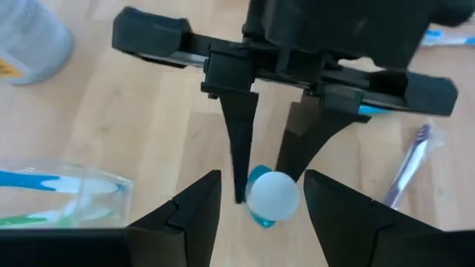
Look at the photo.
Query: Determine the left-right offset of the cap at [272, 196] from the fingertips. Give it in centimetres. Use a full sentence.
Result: The arm's lateral step to align the jaws with the cap at [272, 196] is 0.5 centimetres right.
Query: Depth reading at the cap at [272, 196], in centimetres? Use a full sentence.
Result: Looking through the camera, the cap at [272, 196] is about 10.6 centimetres away.
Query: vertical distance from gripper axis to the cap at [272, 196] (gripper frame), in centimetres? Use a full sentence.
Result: For the arm to point straight at the cap at [272, 196], its up/down shift in the gripper's own frame is 0.6 centimetres down.
